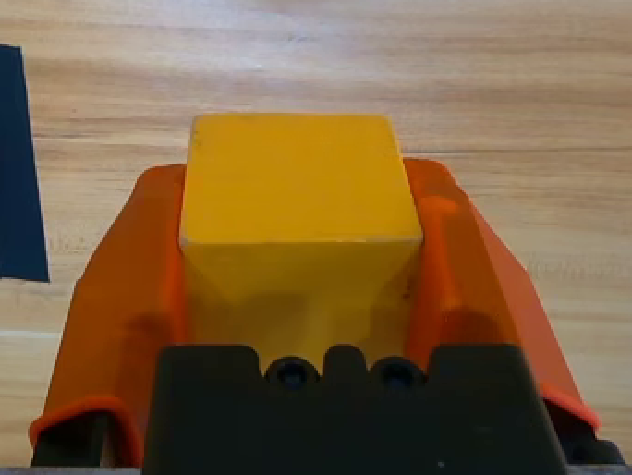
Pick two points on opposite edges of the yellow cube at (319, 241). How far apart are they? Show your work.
Actual span: about 3.8 cm
Opposite edges: (182, 241), (420, 241)
Span in the image = 420 - 182 = 238 px
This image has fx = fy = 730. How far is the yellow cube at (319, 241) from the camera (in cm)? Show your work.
Distance from the camera = focal length * actual span / span in the image = 730 * 3.8 / 238 = 11.7 cm
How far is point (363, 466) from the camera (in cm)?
6.9
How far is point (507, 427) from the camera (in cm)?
7.2
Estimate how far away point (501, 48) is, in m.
0.241
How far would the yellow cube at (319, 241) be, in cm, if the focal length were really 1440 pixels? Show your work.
Distance from the camera = focal length * actual span / span in the image = 1440 * 3.8 / 238 = 23.0 cm
